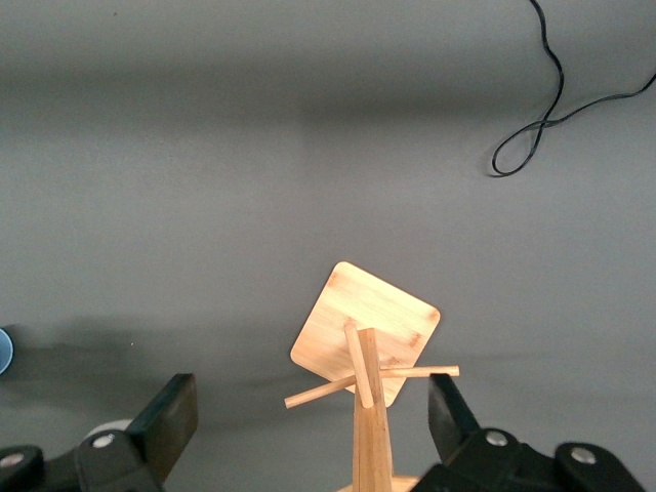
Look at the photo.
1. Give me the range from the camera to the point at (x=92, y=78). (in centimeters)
About 56.2 cm.
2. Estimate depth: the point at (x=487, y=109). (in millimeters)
About 535 mm.
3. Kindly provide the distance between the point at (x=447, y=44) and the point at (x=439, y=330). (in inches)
About 15.5 in.
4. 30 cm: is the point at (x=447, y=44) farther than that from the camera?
Yep.
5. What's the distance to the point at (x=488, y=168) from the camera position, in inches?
About 21.3 in.
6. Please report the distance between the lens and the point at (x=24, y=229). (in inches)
About 23.1 in.
